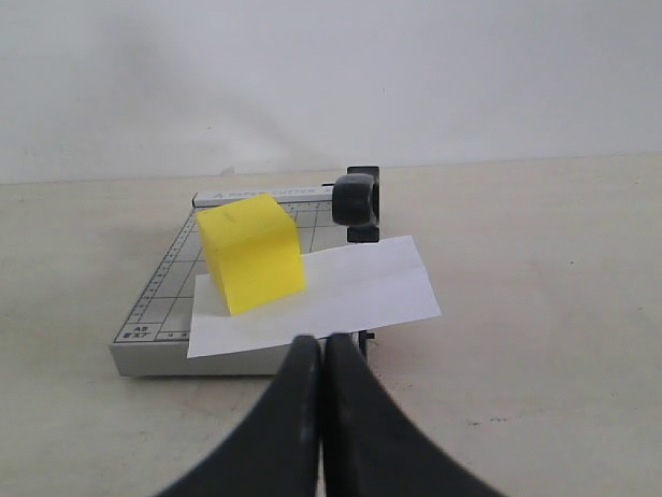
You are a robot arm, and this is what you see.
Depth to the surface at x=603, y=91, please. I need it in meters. Estimated at 0.601 m.
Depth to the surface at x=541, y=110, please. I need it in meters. Estimated at 0.619 m.
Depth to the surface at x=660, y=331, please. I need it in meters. Estimated at 0.394 m.
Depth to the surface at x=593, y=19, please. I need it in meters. Estimated at 0.559 m.
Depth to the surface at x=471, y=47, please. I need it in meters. Estimated at 0.586 m.
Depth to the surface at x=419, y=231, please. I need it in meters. Estimated at 0.540 m.
